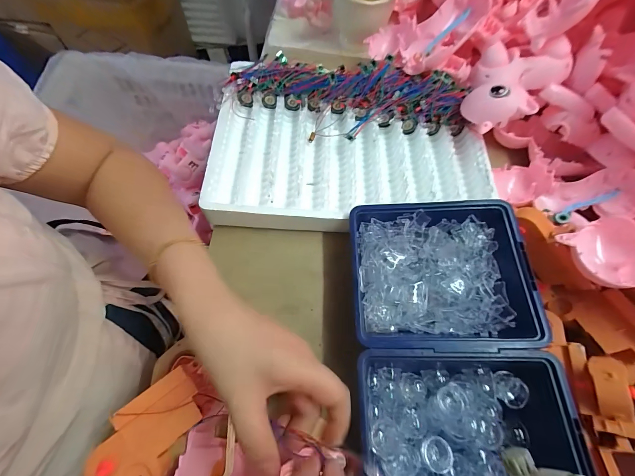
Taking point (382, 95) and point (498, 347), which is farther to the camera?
point (382, 95)

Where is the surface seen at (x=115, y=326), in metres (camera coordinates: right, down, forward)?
(-0.209, 0.091, 0.294)

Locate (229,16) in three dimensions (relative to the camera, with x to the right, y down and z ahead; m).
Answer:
(-0.402, -1.006, 1.295)

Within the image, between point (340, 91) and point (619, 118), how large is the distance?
30.3 centimetres

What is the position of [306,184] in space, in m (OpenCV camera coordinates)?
(-0.015, -0.070, 0.369)

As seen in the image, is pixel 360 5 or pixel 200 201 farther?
pixel 360 5

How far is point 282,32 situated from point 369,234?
1.452 ft

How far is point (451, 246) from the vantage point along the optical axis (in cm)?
30.1

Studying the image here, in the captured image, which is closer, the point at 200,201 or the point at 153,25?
the point at 200,201

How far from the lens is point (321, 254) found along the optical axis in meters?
0.337

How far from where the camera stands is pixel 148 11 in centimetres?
103.8

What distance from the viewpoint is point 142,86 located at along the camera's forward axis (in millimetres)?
942

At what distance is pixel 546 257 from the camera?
289 millimetres

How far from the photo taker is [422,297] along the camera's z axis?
29.9 cm

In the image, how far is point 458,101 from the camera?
1.239 ft

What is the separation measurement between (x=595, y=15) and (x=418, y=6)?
259 mm

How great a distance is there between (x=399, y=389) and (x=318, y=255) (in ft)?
0.521

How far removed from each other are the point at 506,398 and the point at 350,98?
0.380 metres

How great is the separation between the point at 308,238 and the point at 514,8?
40.2 centimetres

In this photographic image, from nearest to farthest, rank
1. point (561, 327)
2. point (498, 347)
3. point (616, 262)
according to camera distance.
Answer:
1. point (498, 347)
2. point (616, 262)
3. point (561, 327)

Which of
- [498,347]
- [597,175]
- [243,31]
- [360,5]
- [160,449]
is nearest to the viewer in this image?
[160,449]

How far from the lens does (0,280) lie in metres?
0.172

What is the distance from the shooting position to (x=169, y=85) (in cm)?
94.0
